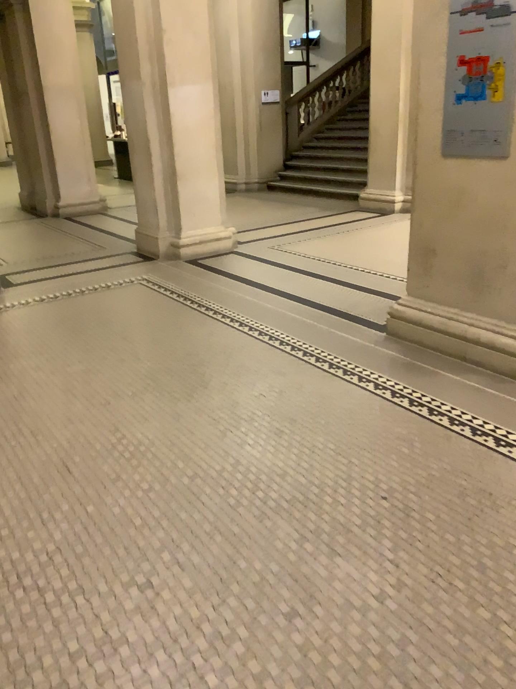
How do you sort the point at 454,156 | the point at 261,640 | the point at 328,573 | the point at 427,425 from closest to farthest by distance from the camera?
1. the point at 261,640
2. the point at 328,573
3. the point at 427,425
4. the point at 454,156

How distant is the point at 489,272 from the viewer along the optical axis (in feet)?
10.7

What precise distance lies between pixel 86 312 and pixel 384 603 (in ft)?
11.5

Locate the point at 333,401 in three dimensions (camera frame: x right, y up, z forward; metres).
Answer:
(0.41, -0.35, 3.09)

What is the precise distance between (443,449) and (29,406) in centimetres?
220

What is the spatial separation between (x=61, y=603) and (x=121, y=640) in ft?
0.90

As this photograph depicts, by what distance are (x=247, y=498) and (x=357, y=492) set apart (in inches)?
17.7

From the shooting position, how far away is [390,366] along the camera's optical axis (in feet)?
11.4

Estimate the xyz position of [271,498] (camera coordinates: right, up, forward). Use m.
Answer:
(0.06, -0.66, 2.33)

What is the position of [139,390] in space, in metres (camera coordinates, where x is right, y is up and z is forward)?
(-0.68, -0.31, 3.31)

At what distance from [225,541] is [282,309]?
259cm

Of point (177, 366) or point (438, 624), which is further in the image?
point (177, 366)

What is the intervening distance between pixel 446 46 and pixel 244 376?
217cm

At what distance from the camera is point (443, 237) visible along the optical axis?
11.5 ft

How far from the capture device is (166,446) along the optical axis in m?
2.73

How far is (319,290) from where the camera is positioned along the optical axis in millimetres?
4867

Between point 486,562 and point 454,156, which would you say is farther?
point 454,156

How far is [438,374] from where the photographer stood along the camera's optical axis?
3.32 m

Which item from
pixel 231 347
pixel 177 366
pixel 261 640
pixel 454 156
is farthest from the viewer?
pixel 231 347

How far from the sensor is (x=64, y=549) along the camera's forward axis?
210 centimetres

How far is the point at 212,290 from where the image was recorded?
16.3 feet

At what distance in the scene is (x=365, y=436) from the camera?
2.74 meters

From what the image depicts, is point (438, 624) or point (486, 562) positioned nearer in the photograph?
point (438, 624)
